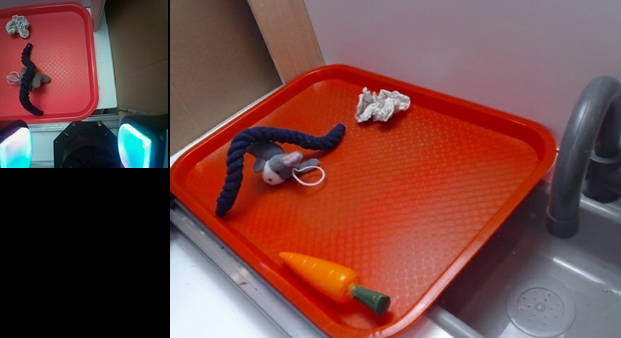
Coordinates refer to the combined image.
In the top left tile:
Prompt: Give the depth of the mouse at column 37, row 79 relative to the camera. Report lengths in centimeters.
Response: approx. 23.9 cm

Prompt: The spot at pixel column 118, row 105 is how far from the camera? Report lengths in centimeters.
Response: approx. 30.3 cm

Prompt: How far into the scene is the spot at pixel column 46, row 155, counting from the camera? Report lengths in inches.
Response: approx. 10.7 in

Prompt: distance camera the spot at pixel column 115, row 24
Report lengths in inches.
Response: approx. 11.0 in

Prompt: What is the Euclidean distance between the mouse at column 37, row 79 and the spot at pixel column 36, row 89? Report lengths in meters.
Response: approx. 0.057 m

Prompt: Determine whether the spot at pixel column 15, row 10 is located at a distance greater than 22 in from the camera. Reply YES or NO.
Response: NO

